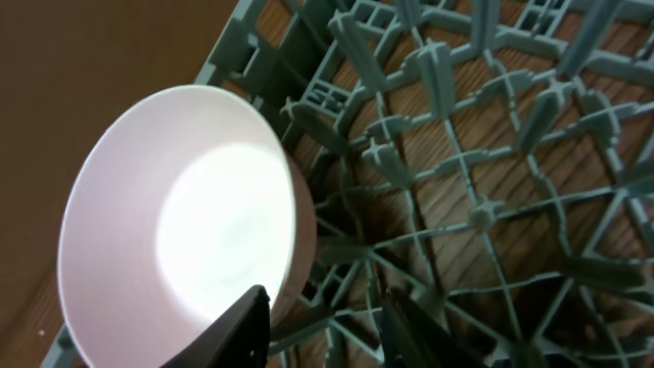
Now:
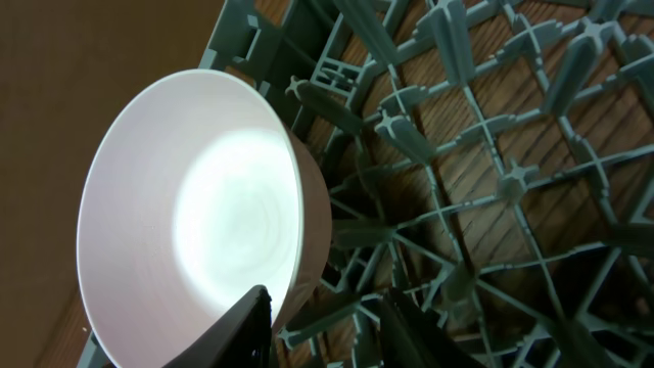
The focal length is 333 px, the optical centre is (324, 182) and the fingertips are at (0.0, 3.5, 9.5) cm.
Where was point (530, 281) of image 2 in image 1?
[494, 305]
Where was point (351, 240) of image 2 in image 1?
[330, 256]
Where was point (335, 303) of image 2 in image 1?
[310, 316]
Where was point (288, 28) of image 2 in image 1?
[285, 49]
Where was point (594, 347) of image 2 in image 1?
out of view
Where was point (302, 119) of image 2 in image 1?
[291, 135]
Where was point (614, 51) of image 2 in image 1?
[576, 102]
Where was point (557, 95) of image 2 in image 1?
[526, 136]
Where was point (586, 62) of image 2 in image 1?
[550, 113]
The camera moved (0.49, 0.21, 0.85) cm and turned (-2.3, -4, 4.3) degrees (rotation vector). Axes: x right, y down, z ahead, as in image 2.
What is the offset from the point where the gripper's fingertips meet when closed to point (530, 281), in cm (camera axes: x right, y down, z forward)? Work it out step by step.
In image 1: (494, 305)
Lens distortion: small
Without the rotation = (494, 305) rotated by (2.3, 4, -4.3) degrees = (531, 280)
Shift in x = 531 - 530 = 1 px, too small to triangulate
Depth by eye ≈ 17.7 cm
Right of the camera ≈ 11.1 cm
Down from the camera ≈ 5.3 cm
From the fingertips = (right, down, depth) - fingertips = (11.1, 5.3, 17.7) - (0.0, 3.5, 9.5) = (11.1, 1.8, 8.2) cm
Between the fingers? no
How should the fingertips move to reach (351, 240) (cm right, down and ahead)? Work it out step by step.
In image 1: (330, 256)
Lens distortion: small
Without the rotation = (330, 256) rotated by (2.3, 4, -4.3) degrees = (358, 241)
Shift in x = 358 - 351 = 7 px, too small to triangulate
Depth by eye ≈ 17.4 cm
Right of the camera = (x - centre x) × depth / focal length = (351 - 324) × 17.4 / 333 = 1.4 cm
Down from the camera = (y - centre y) × depth / focal length = (240 - 182) × 17.4 / 333 = 3.0 cm
From the fingertips = (right, down, depth) - fingertips = (1.4, 3.0, 17.4) - (0.0, 3.5, 9.5) = (1.4, -0.5, 7.9) cm
Between the fingers? no
